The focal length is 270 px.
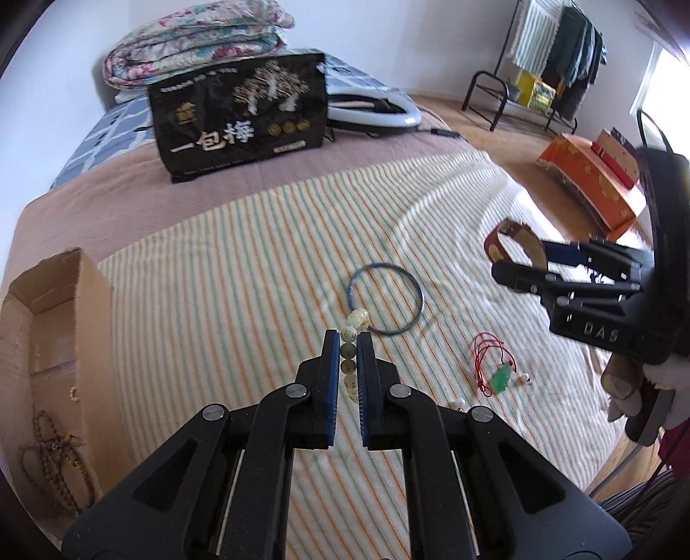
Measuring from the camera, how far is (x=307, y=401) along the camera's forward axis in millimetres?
74

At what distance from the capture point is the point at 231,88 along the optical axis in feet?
0.813

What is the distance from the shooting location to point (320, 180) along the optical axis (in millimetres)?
312

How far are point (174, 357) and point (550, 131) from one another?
140.13 inches

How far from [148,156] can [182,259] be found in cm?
27.6

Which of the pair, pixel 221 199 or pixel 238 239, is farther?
pixel 221 199

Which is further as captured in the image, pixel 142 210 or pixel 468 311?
pixel 142 210

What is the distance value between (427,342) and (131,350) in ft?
0.861

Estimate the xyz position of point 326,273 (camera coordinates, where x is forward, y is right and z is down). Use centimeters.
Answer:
(24.1, -1.7, 0.2)

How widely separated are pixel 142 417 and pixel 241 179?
0.292m

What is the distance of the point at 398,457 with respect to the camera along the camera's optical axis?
15.9cm

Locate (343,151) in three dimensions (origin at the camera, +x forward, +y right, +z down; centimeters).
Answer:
(37.1, -0.4, -18.1)

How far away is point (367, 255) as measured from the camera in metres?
0.257

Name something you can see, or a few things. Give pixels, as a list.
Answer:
- pale bead bracelet (352, 340)
- open cardboard box (93, 297)
- thin blue bangle (386, 297)

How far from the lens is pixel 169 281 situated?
8.46 inches

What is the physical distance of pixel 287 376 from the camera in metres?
0.185

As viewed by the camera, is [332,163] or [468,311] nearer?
[468,311]

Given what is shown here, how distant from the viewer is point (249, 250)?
245 millimetres
